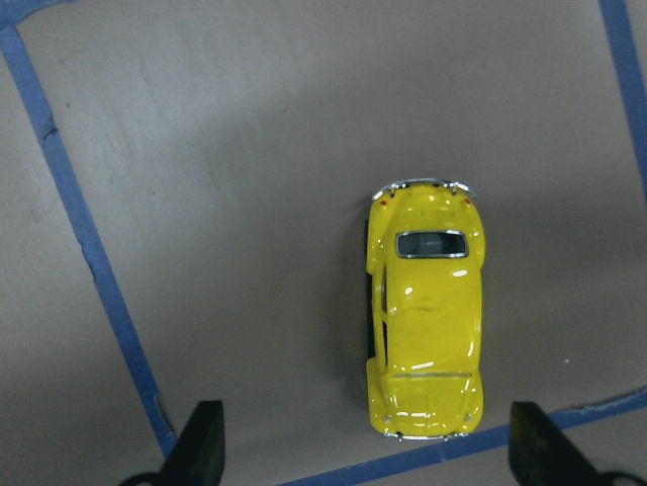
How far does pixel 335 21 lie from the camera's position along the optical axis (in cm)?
19.2

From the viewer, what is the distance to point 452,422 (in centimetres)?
19.1

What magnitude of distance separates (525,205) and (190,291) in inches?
5.97

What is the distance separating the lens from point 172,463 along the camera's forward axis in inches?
4.40

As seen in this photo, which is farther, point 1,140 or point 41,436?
point 41,436

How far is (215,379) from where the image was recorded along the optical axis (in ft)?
0.72

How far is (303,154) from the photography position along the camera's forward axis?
0.20 metres

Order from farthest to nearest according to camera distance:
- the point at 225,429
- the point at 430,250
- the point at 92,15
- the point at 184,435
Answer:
the point at 225,429
the point at 92,15
the point at 430,250
the point at 184,435

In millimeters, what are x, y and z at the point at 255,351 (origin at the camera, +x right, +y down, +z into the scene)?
(-33, 49, 216)

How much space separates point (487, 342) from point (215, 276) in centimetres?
12.6

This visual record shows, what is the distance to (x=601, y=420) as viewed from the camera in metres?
0.21

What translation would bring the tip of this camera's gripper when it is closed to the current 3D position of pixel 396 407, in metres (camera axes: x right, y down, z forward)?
(0.016, 0.008, 0.029)

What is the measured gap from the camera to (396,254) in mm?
175

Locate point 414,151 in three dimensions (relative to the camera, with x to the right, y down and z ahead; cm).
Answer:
(3.8, -4.0, 19.9)

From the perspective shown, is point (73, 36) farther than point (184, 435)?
Yes

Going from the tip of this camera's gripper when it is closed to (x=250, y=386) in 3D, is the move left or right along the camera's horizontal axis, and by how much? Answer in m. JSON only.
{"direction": "left", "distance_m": 0.048}

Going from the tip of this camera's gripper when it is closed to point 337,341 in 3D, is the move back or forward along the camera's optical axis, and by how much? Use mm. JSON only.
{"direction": "forward", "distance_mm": 53}

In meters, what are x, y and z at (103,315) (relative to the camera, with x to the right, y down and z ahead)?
(-0.102, 0.032, 0.216)

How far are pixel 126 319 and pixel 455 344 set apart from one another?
146 mm

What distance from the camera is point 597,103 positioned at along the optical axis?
7.58 inches

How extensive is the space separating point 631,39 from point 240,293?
194mm

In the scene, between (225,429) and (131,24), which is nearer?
(131,24)

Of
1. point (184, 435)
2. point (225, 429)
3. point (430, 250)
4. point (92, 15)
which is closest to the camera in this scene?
point (184, 435)

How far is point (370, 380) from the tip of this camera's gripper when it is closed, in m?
0.04

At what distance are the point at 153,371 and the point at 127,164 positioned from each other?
95mm

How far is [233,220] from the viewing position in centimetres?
20.6

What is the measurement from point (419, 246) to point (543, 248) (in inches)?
2.61
